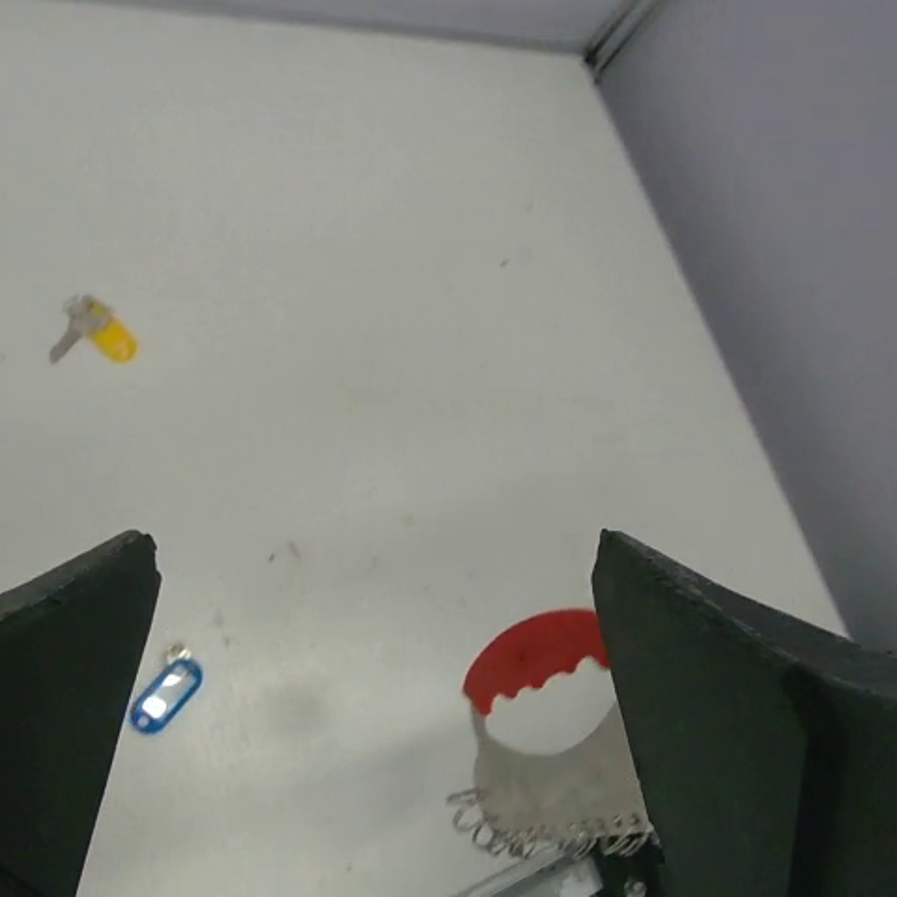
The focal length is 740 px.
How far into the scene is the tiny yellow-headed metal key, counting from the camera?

484 millimeters, roughly.

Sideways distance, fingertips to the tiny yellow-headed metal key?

190 millimeters left to line up with the tiny yellow-headed metal key.

